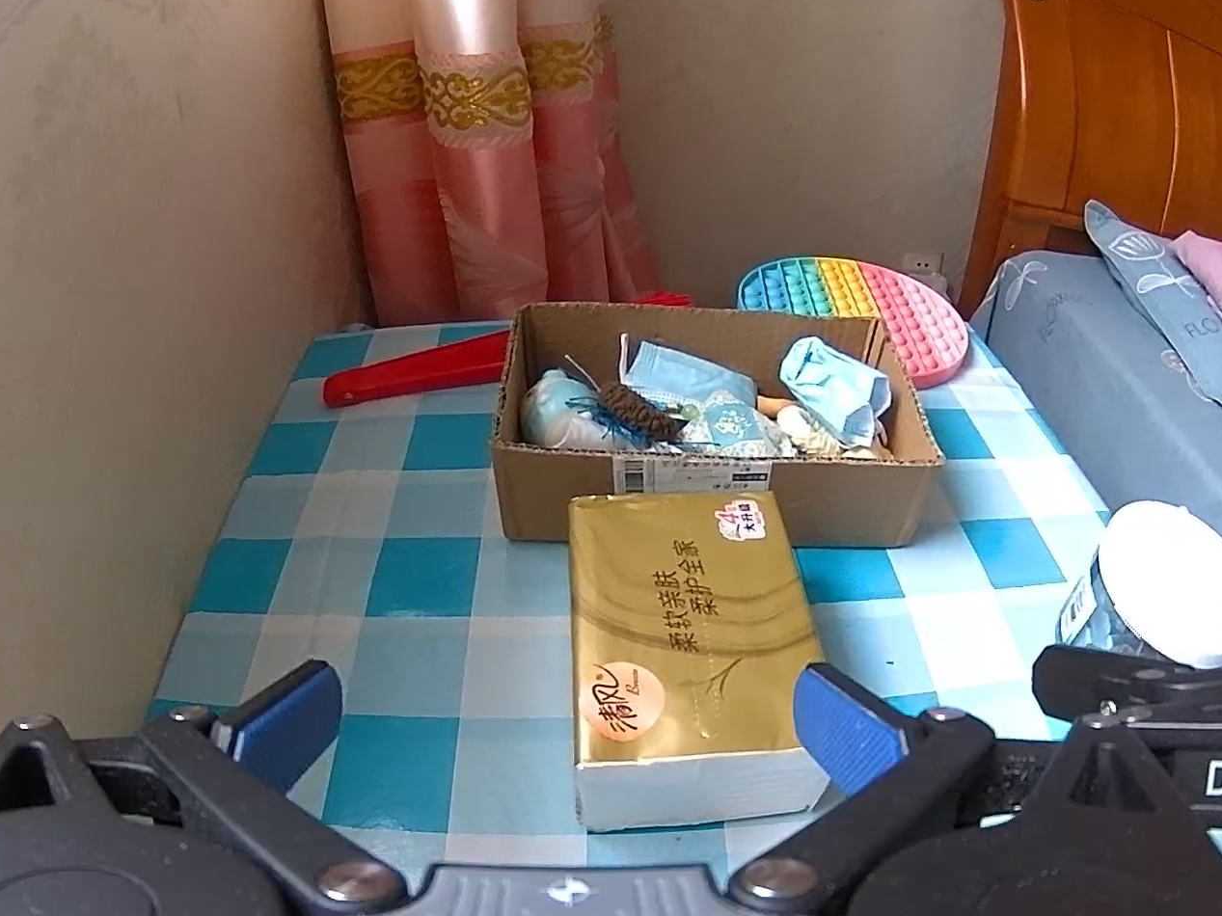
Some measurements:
**How wide does the hand have to open to take the gold tissue pack at (691,619)? Give it in inches. Digits only.**
3.6

**the gold tissue pack at (691,619) or the cardboard box at (829,501) nearer to camera**
gold tissue pack

